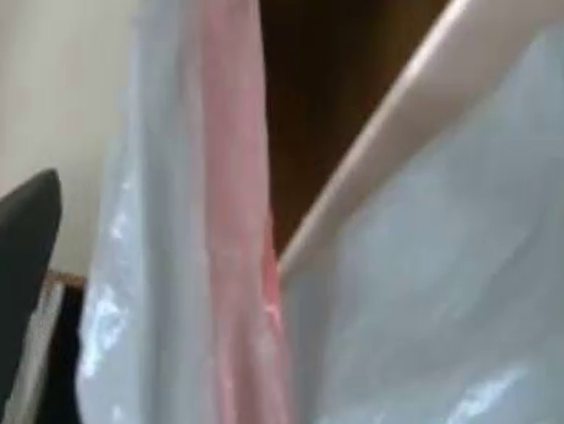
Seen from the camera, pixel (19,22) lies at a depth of 37.9 centimetres.
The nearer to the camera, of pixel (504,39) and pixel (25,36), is pixel (504,39).
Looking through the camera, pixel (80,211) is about 50.0 centimetres away.
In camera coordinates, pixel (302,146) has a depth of 73.0 centimetres.
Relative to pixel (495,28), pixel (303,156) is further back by 52.5 centimetres.
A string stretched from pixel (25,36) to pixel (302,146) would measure 38.1 centimetres.
